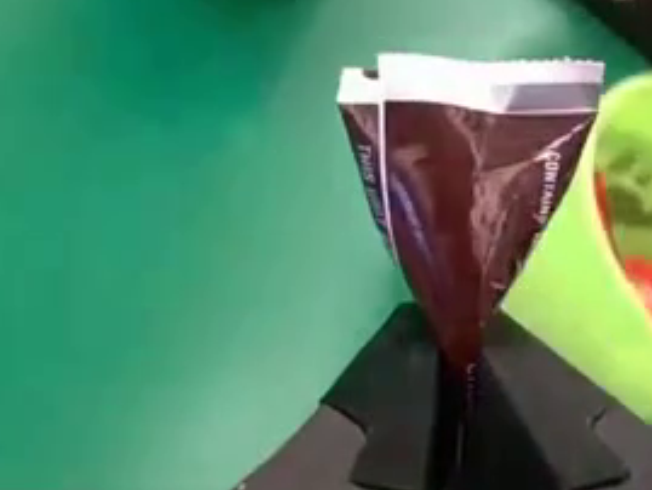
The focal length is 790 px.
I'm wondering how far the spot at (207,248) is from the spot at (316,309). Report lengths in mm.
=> 55 mm.
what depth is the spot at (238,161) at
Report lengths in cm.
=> 37.0 cm.
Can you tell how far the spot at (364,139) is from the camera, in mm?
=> 88 mm.
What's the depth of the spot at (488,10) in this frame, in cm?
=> 47.7 cm.
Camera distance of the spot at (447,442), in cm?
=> 9.3 cm.
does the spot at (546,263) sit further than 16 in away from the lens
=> No.
